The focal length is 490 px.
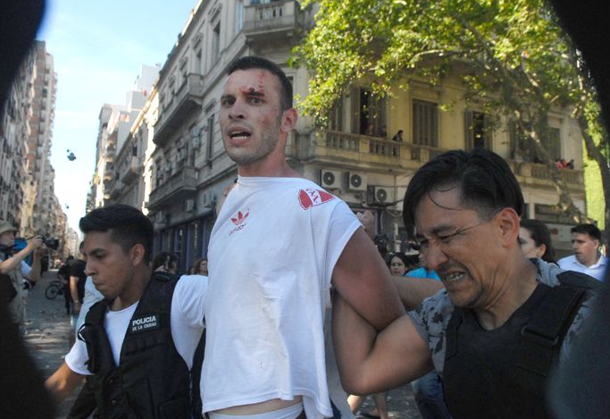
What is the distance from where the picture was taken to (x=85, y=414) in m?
2.42

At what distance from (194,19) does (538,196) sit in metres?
16.5

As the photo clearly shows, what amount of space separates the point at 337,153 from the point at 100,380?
41.4 feet

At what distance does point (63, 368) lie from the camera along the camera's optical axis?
7.26 feet

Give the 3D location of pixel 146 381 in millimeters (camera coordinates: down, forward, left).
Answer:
(703, 1997, 649)

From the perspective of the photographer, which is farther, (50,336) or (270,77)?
(50,336)

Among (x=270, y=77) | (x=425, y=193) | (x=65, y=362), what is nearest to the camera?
(x=425, y=193)

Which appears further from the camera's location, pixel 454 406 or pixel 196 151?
pixel 196 151

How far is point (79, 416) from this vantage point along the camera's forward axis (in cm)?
244

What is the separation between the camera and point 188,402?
2.07m

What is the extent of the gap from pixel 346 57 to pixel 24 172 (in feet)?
31.7

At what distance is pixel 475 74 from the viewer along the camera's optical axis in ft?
48.8

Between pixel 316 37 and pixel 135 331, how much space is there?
34.8 ft

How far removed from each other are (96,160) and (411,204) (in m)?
82.4

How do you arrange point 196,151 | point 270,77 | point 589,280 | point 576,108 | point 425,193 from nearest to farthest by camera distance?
point 589,280, point 425,193, point 270,77, point 576,108, point 196,151

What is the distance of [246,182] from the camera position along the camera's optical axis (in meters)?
1.76

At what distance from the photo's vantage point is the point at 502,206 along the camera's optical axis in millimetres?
1369

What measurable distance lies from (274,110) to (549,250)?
3059 mm

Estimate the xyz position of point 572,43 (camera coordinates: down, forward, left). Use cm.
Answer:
(-24, 71, -38)

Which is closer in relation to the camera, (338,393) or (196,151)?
(338,393)

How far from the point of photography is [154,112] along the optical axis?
30.0m

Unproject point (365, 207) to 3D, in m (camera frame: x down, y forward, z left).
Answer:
(-0.05, 14.99, -1.86)

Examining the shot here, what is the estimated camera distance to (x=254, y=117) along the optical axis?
1.73 m
